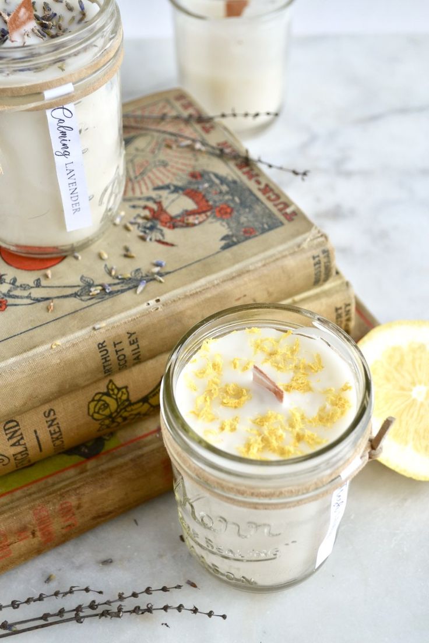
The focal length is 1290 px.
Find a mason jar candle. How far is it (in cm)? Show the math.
Position in the image: (265, 439)
Edges: (255, 589), (273, 306)
Apparent size = sqrt((273 - 255)^2 + (589 - 306)^2) = 284 px
Real size: about 11.3 cm
Depth = focal length * real size / apparent size = 1290 * 11.3 / 284 = 51.3 cm
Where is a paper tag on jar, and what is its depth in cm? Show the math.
Position in the image: (69, 165)
Edges: (56, 88), (78, 229)
Apparent size = sqrt((78 - 56)^2 + (229 - 88)^2) = 143 px
Real size: about 6.0 cm
Depth = focal length * real size / apparent size = 1290 * 6.0 / 143 = 54.1 cm
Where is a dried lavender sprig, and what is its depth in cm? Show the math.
Position in the image: (218, 150)
Edges: (125, 122), (308, 175)
Apparent size = sqrt((308 - 125)^2 + (175 - 122)^2) = 191 px
Real size: about 9.5 cm
Depth = focal length * real size / apparent size = 1290 * 9.5 / 191 = 64.2 cm
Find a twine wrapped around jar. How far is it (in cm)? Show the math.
Position in the image: (278, 493)
Edges: (180, 471), (379, 456)
Apparent size = sqrt((379 - 180)^2 + (471 - 456)^2) = 200 px
Real size: about 7.6 cm
Depth = focal length * real size / apparent size = 1290 * 7.6 / 200 = 49.0 cm
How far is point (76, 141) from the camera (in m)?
0.534
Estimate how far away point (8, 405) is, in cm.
53.6
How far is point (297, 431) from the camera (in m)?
0.497
